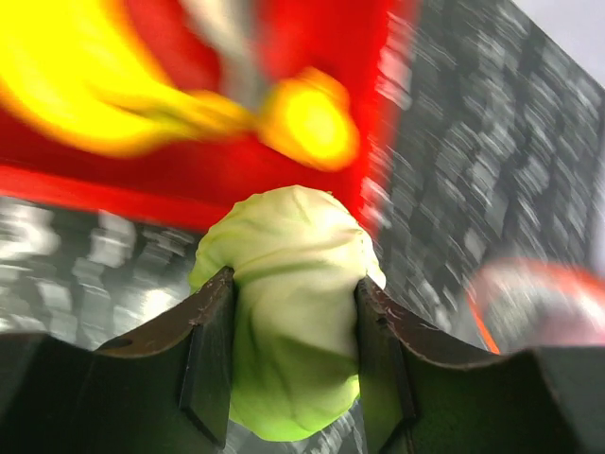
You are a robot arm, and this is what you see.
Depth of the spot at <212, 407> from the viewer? 94 millimeters.
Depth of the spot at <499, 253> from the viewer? 527 millimeters.
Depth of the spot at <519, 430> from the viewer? 40 millimeters.
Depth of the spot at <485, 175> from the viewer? 499 millimeters.
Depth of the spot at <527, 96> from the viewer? 544 millimeters.
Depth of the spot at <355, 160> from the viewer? 299 millimeters.
